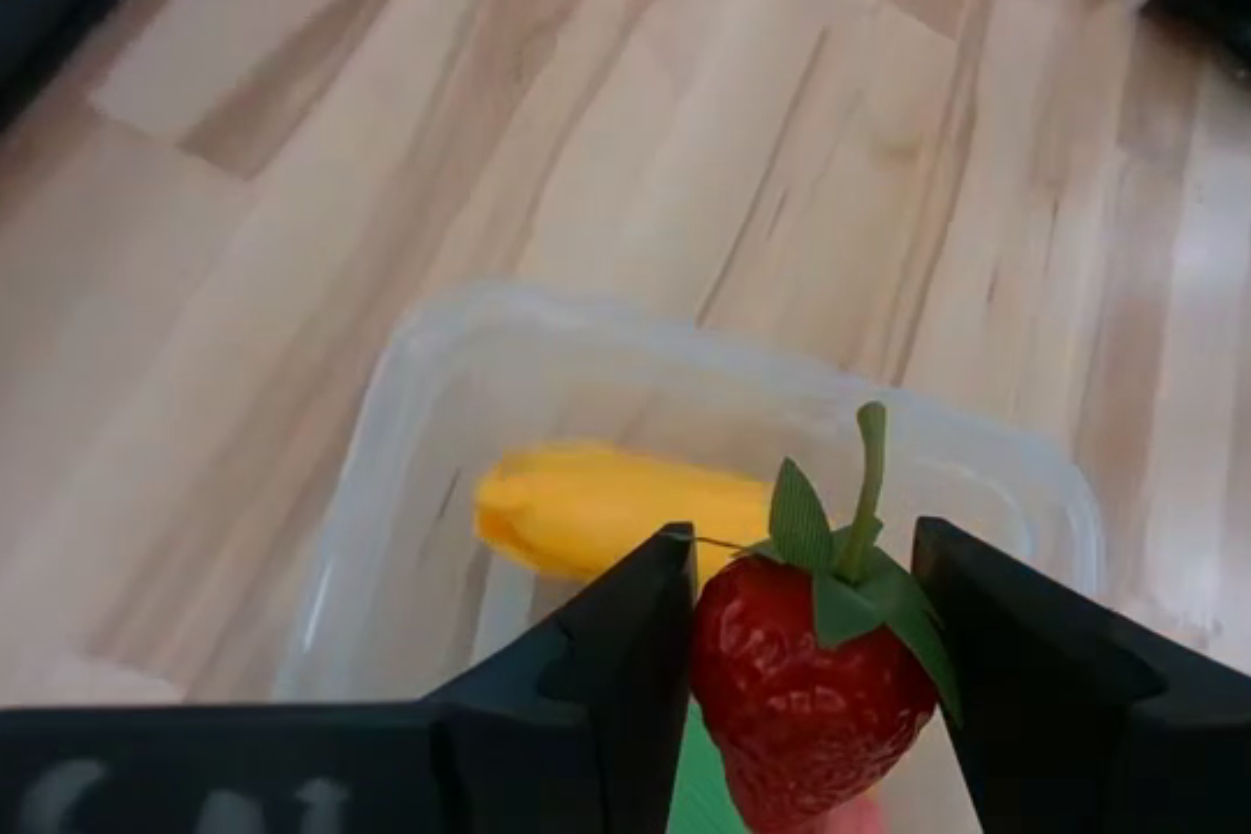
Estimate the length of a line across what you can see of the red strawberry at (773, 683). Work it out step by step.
True span ≈ 3.0 cm
Endpoints: (698, 607), (873, 783)
Span in pixels = √((873 - 698)² + (783 - 607)²) = 248 px
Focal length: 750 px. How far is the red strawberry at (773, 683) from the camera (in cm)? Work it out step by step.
Distance = focal length · true span / span in pixels = 750 · 3.0 / 248 = 9.1 cm
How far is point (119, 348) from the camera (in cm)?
17.6
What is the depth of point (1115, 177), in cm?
32.7
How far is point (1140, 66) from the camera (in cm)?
35.3
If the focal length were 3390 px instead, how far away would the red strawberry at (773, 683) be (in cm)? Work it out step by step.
Distance = focal length · true span / span in pixels = 3390 · 3.0 / 248 = 41.0 cm
